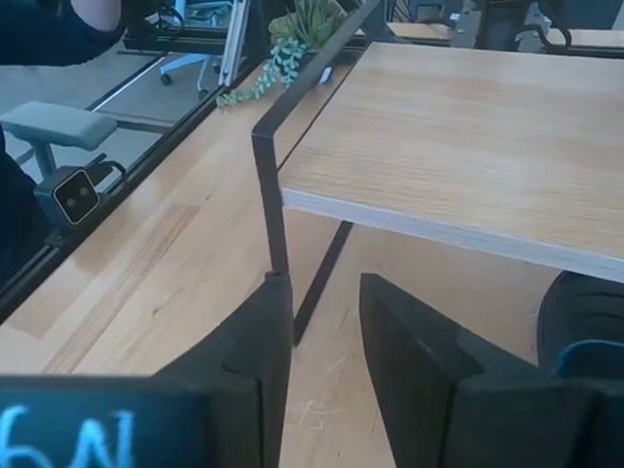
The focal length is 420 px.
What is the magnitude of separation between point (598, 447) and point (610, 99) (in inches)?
10.99

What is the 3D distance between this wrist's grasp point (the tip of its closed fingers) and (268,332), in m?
0.04

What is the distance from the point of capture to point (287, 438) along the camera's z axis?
262mm

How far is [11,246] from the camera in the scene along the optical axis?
1.474 ft

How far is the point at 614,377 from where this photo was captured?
24.9cm

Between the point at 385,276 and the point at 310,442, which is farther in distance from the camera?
the point at 385,276

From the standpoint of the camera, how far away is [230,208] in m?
0.43

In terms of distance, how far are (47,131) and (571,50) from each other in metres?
0.74

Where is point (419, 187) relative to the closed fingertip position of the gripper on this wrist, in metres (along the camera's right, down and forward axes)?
(0.047, -0.041, 0.094)

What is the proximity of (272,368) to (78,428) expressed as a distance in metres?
0.04

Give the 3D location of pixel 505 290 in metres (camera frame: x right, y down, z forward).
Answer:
(0.152, 0.045, 0.342)

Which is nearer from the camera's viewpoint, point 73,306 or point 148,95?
point 73,306

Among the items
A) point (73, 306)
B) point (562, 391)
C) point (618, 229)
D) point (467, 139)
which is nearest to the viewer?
point (562, 391)

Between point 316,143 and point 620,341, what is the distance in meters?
0.20

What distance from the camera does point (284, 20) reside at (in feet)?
1.79

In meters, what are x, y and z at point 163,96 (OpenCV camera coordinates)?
(-0.916, -0.841, 2.524)

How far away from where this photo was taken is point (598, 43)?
2.024 feet

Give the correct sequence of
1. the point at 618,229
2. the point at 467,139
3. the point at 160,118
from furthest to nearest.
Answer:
the point at 160,118 > the point at 467,139 > the point at 618,229

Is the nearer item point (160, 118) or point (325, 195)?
point (325, 195)

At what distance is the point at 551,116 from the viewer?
0.24 m

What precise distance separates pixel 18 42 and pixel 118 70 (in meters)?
2.77

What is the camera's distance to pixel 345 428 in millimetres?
267

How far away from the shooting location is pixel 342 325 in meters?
0.32

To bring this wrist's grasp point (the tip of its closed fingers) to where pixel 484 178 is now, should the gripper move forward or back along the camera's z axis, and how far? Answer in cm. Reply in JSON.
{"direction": "forward", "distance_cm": 9.7}

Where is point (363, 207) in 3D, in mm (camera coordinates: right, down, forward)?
(23, -12, 197)

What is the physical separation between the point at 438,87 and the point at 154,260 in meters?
0.28

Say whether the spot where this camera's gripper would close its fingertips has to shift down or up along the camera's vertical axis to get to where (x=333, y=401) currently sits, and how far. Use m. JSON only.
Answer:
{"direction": "down", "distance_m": 0.092}
